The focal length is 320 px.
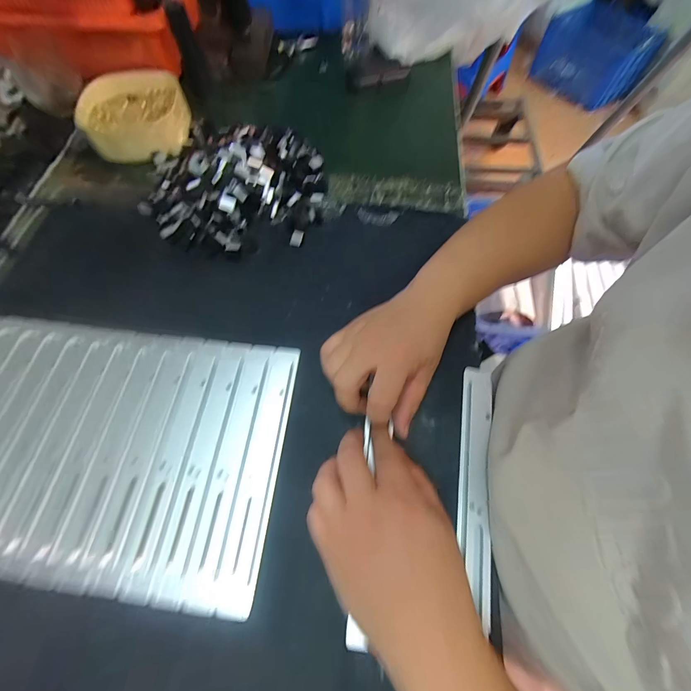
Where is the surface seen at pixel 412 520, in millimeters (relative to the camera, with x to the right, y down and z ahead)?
(45, 117, 211)

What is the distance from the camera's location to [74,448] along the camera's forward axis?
284 mm

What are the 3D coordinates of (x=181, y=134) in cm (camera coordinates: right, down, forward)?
(-24.3, -31.3, 46.8)

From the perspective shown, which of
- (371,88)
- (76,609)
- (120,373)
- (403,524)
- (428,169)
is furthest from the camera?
(428,169)

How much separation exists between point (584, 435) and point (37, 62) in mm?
897

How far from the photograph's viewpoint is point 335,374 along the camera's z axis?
0.903ft

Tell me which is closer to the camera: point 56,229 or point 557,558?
point 557,558

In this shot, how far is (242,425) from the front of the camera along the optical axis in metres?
0.287

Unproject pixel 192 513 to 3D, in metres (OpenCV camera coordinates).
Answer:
(-0.127, 0.140, 0.262)

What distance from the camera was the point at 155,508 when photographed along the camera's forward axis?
0.264m

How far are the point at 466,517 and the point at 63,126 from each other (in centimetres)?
85.3

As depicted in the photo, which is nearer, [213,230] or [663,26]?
[213,230]

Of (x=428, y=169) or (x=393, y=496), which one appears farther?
(x=428, y=169)

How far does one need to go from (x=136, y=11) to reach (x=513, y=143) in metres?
1.587

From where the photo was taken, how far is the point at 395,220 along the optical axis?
418 mm

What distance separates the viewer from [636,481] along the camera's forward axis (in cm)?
19.4

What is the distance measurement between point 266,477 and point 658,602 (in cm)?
25.7

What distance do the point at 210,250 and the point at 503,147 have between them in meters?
1.651

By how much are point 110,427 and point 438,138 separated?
917 millimetres

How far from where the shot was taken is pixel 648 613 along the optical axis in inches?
6.90

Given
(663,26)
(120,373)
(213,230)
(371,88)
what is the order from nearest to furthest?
(120,373), (213,230), (371,88), (663,26)

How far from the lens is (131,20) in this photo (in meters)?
0.466

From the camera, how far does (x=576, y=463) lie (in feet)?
0.722
